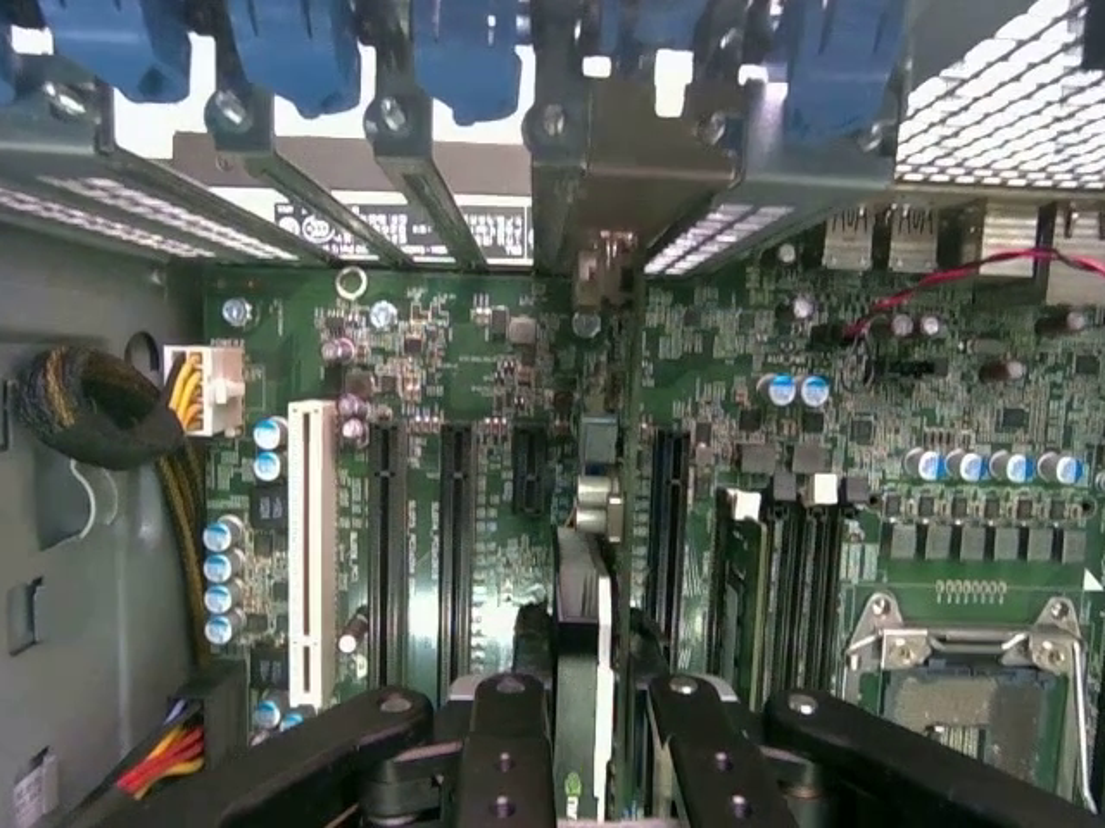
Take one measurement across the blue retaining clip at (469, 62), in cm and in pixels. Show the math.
Physical size: about 1.2 cm
Edges: (415, 62), (520, 62)
Size in the image = 520 - 415 = 105 px
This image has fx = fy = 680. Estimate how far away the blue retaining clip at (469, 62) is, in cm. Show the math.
Depth = focal length * physical size / size in the image = 680 * 1.2 / 105 = 7.8 cm
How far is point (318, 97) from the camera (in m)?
0.079
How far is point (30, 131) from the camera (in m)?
0.085
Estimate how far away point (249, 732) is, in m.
0.198
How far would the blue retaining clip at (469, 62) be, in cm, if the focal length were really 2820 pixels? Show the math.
Depth = focal length * physical size / size in the image = 2820 * 1.2 / 105 = 32.2 cm
